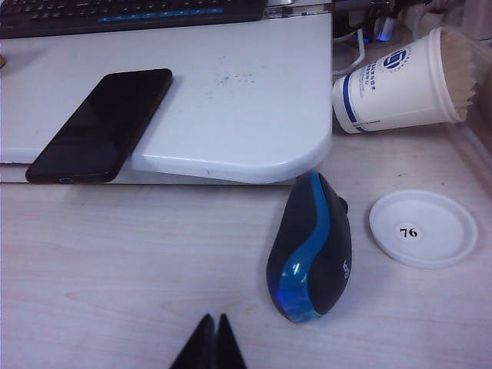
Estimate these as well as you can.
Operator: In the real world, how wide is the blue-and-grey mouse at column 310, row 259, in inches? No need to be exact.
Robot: It's about 2 in across.
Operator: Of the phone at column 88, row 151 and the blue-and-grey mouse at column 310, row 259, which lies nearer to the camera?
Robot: I'd say the blue-and-grey mouse.
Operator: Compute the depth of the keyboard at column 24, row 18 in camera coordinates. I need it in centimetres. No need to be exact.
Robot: That's 52 cm.
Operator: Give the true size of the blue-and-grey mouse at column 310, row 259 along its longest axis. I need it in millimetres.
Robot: close to 83 mm
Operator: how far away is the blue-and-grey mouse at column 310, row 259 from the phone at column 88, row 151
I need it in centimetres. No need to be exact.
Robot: Best guess: 19 cm.
